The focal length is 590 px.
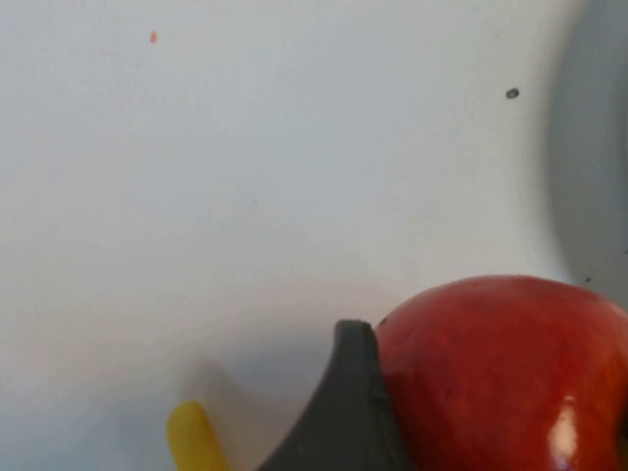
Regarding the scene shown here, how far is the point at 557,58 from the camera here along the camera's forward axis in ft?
0.625

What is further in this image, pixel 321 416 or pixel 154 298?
pixel 154 298

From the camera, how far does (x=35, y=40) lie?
20.1cm

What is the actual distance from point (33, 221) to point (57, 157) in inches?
0.89

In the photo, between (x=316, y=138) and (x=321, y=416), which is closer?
(x=321, y=416)

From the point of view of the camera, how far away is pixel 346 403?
0.261ft

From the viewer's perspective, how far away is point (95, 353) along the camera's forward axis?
19.4 centimetres

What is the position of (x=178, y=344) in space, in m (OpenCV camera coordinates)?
(-0.043, 0.033, 0.195)

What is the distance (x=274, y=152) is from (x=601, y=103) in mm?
105

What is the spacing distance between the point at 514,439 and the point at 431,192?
0.373 feet

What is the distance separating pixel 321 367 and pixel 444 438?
4.00 inches

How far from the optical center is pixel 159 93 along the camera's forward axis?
19.8cm

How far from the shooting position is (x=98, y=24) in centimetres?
20.0

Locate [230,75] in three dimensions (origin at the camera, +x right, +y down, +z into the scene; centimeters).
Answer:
(-2.6, -5.6, 19.6)

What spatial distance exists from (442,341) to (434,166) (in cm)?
10.3

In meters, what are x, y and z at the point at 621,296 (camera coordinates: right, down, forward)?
(0.098, 0.017, 0.188)

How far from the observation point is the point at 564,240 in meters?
0.189

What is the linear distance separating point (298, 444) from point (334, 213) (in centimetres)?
13.2

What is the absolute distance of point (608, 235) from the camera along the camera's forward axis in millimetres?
187

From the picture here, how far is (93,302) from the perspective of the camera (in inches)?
7.69

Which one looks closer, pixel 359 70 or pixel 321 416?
pixel 321 416
